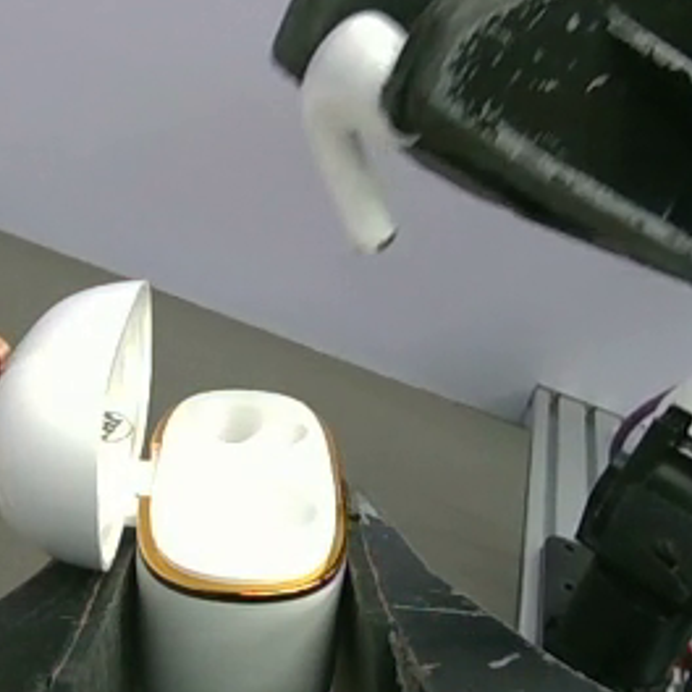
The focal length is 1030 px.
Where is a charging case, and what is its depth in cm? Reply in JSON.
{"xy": [234, 512], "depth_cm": 10.9}
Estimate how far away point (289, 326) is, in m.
0.859
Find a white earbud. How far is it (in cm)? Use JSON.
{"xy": [344, 119], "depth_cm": 12.5}
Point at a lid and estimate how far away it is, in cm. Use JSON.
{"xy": [72, 394], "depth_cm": 10.0}
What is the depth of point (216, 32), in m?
0.770
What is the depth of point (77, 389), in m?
0.100
